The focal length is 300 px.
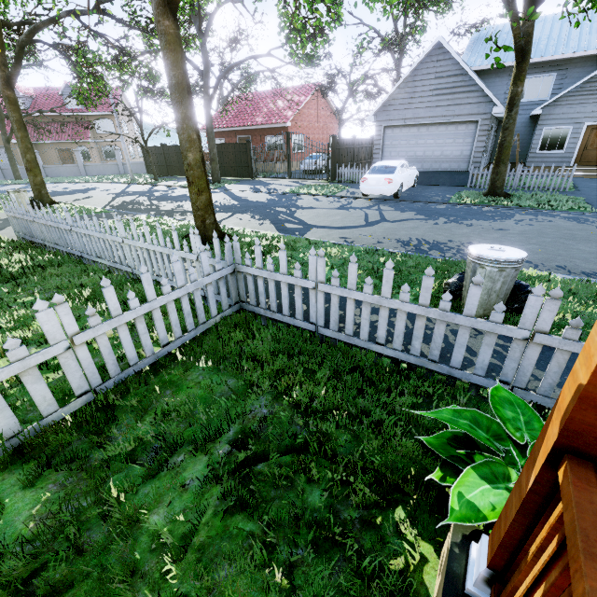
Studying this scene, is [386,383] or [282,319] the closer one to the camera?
[386,383]

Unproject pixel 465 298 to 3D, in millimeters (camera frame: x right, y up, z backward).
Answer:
(2345, 7, -4203)

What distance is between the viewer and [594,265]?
19.8 ft

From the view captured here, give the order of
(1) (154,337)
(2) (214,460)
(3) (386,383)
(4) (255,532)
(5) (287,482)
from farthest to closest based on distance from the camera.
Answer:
(1) (154,337) > (3) (386,383) > (2) (214,460) > (5) (287,482) > (4) (255,532)

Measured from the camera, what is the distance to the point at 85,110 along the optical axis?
36156mm

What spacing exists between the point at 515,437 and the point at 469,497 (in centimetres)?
54

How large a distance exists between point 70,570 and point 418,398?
2.66 m

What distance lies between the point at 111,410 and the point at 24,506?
0.82m

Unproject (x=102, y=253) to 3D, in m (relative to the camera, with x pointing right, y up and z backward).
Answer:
(-3.99, 0.92, -6.07)

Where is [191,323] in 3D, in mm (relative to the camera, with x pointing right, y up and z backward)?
(-1294, -299, -3615)

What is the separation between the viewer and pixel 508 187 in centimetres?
1434

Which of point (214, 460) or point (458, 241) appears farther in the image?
point (458, 241)

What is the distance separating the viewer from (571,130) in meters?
17.1

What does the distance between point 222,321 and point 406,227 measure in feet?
23.7

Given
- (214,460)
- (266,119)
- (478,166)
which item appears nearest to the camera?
(214,460)

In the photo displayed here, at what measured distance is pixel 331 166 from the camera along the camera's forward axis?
60.7 ft

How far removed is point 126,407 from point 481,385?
137 inches

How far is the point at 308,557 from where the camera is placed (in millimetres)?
1737

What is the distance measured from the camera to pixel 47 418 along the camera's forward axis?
2514 millimetres

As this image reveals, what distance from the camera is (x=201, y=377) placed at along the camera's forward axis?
3115mm

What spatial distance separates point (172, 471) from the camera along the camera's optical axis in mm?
2230

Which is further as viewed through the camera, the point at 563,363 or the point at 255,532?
the point at 563,363

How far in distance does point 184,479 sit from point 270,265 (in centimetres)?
234
